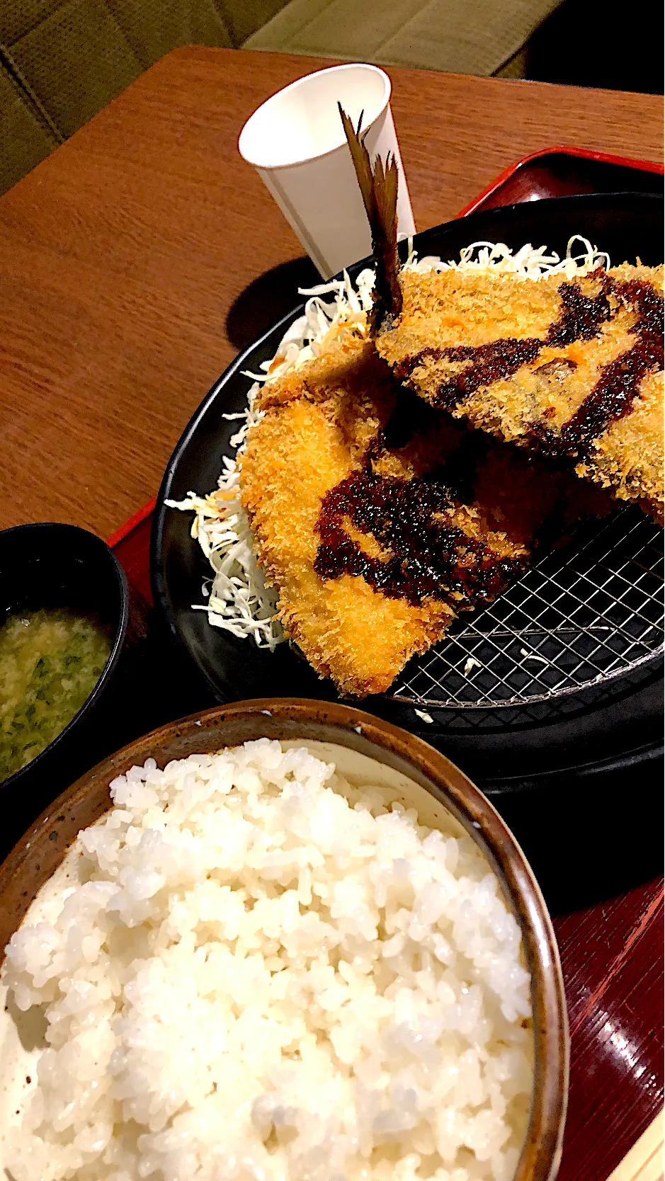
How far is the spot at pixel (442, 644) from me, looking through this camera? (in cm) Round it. 31 cm
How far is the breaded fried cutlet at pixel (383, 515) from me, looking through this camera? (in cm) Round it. 32 cm
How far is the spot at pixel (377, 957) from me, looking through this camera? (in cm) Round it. 23 cm
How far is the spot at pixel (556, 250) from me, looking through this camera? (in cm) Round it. 38 cm
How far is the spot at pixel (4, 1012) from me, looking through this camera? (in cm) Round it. 23 cm
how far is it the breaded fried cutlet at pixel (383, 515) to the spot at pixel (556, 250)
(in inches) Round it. 6 in
